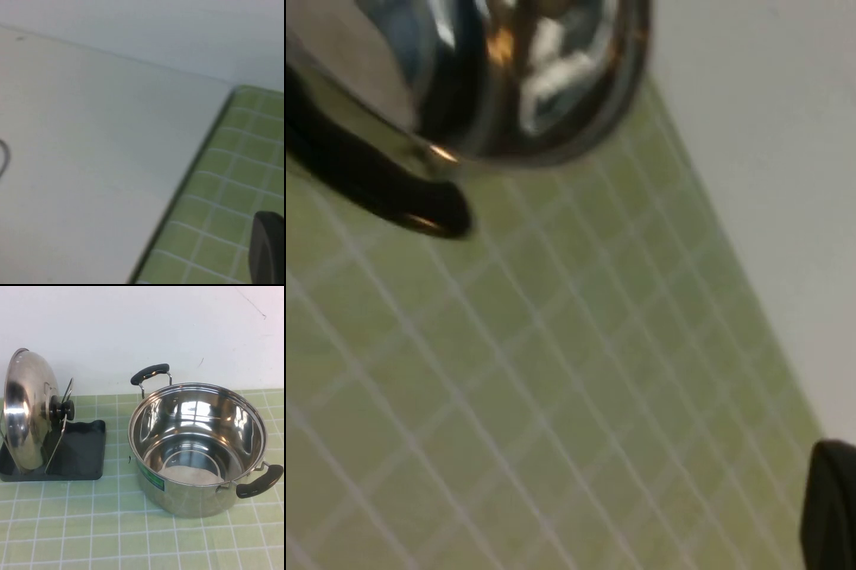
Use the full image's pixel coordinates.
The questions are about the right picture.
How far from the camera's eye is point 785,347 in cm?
65.1

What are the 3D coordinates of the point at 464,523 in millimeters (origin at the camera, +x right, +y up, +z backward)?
(-63, -141, -426)

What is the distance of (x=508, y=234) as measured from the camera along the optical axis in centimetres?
47.6

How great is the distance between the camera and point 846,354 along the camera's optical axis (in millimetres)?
615

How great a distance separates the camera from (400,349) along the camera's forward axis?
1.360 ft

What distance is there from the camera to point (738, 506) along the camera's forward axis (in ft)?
1.917

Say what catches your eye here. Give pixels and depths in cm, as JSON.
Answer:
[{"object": "pot", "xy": [516, 71], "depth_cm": 43.0}]

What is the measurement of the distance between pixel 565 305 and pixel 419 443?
0.466ft

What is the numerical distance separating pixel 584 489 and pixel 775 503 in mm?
216

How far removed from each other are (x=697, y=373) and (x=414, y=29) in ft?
1.084

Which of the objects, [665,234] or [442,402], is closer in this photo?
[442,402]

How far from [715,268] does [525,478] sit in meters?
0.257

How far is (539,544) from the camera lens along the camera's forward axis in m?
0.457

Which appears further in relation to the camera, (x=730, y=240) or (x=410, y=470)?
(x=730, y=240)

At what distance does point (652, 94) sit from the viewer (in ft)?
1.917

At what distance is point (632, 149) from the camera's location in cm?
56.3

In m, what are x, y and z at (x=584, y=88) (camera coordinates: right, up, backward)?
(0.007, 0.106, -0.392)

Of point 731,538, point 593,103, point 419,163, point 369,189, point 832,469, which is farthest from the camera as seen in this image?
point 731,538
